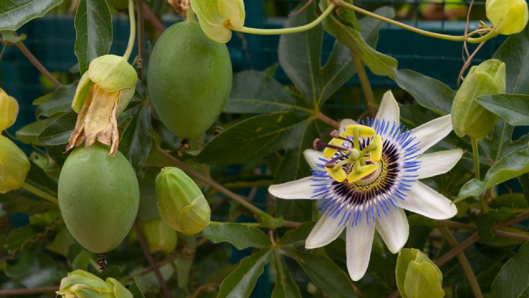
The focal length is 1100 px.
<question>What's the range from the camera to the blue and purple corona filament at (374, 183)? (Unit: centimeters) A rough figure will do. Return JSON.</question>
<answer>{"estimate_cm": 49}</answer>
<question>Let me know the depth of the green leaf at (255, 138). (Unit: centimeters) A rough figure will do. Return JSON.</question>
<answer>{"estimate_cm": 56}</answer>
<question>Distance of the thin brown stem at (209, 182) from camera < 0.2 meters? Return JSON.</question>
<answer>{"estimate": false}</answer>
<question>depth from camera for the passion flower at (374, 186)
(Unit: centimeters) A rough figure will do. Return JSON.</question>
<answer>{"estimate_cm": 49}</answer>
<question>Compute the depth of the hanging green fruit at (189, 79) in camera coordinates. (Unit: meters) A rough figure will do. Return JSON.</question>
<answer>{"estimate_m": 0.46}</answer>
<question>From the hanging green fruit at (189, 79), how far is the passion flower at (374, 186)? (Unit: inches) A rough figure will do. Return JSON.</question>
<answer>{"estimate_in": 4}</answer>
